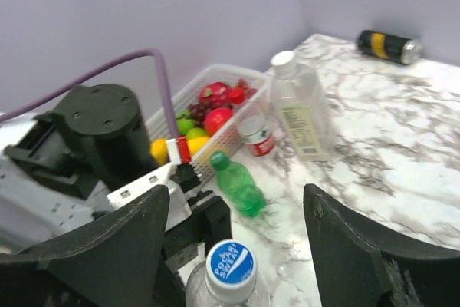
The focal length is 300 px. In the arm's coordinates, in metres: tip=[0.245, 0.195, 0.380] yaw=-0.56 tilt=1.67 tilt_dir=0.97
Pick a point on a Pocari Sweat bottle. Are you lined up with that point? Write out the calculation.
Pocari Sweat bottle: at (227, 295)
Going straight down, the gripper lands: below the image
Gap right in the image ~ -0.027 m
Gap up in the image ~ -0.028 m (as if seen from straight overhead; perspective puts the point's pixel above the landing spot)
Image right, in the arm's axes = (cos(yaw), sin(yaw)) = (cos(-0.56), sin(-0.56)) = (0.847, -0.531)
Image up, in the arm's axes = (-sin(yaw), cos(yaw)) = (0.531, 0.847)
Move = gap right * image right + gap up * image up = -0.027 * (0.847, -0.531) + (-0.028) * (0.531, 0.847) = (-0.038, -0.009) m
Goal = tip + move = (0.245, 0.195) + (-0.038, -0.009) = (0.207, 0.186) m
Distance to move = sqrt((-0.038)**2 + (-0.009)**2) = 0.039 m
Lined up (within 0.02 m)? 0.039 >= 0.02, so no
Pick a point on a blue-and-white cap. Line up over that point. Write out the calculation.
Blue-and-white cap: at (231, 261)
Going straight down, the gripper lands: below the image
Gap right in the image ~ -0.021 m
Gap up in the image ~ -0.014 m (as if seen from straight overhead; perspective puts the point's pixel above the landing spot)
Image right, in the arm's axes = (cos(yaw), sin(yaw)) = (cos(-0.56), sin(-0.56)) = (0.847, -0.531)
Image up, in the arm's axes = (-sin(yaw), cos(yaw)) = (0.531, 0.847)
Move = gap right * image right + gap up * image up = -0.021 * (0.847, -0.531) + (-0.014) * (0.531, 0.847) = (-0.025, -0.001) m
Goal = tip + move = (0.245, 0.195) + (-0.025, -0.001) = (0.220, 0.194) m
Distance to move = sqrt((-0.025)**2 + (-0.001)**2) = 0.025 m
Lined up to begin with (within 0.02 m)? 0.025 >= 0.02, so no
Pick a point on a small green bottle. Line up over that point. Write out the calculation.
Small green bottle: at (234, 178)
Going straight down, the gripper lands: below the image
Gap right in the image ~ -0.116 m
Gap up in the image ~ 0.247 m
Image right, in the arm's axes = (cos(yaw), sin(yaw)) = (cos(-0.56), sin(-0.56)) = (0.847, -0.531)
Image up, in the arm's axes = (-sin(yaw), cos(yaw)) = (0.531, 0.847)
Move = gap right * image right + gap up * image up = -0.116 * (0.847, -0.531) + 0.247 * (0.531, 0.847) = (0.033, 0.271) m
Goal = tip + move = (0.245, 0.195) + (0.033, 0.271) = (0.278, 0.466) m
Distance to move = sqrt(0.033**2 + 0.271**2) = 0.273 m
Lined up to begin with (within 0.02 m)? 0.273 >= 0.02, so no
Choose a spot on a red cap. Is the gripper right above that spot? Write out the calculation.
Red cap: at (235, 95)
Going straight down, the gripper lands: below the image
Gap right in the image ~ -0.086 m
Gap up in the image ~ 0.390 m
Image right, in the arm's axes = (cos(yaw), sin(yaw)) = (cos(-0.56), sin(-0.56)) = (0.847, -0.531)
Image up, in the arm's axes = (-sin(yaw), cos(yaw)) = (0.531, 0.847)
Move = gap right * image right + gap up * image up = -0.086 * (0.847, -0.531) + 0.390 * (0.531, 0.847) = (0.134, 0.376) m
Goal = tip + move = (0.245, 0.195) + (0.134, 0.376) = (0.379, 0.571) m
Distance to move = sqrt(0.134**2 + 0.376**2) = 0.399 m
Lined up (within 0.02 m)? 0.399 >= 0.02, so no
